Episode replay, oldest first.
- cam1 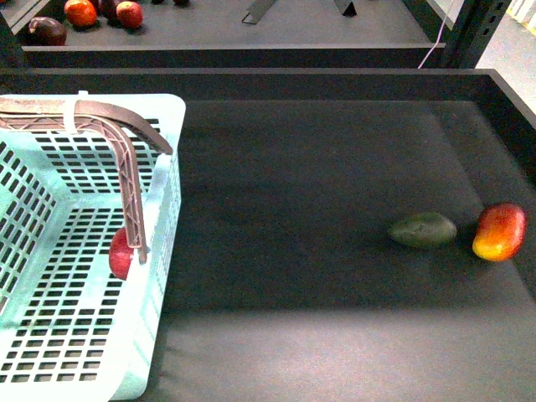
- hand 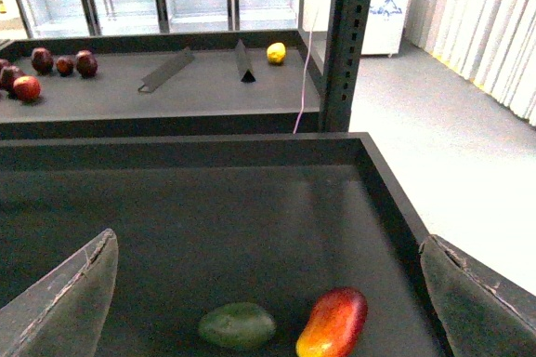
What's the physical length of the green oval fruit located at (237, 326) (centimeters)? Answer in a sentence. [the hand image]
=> Taking its longest dimension, the green oval fruit located at (237, 326) measures about 10.2 cm.
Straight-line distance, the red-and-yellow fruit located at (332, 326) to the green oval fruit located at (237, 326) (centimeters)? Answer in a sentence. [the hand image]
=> The real-world distance between the red-and-yellow fruit located at (332, 326) and the green oval fruit located at (237, 326) is approximately 11.8 cm.
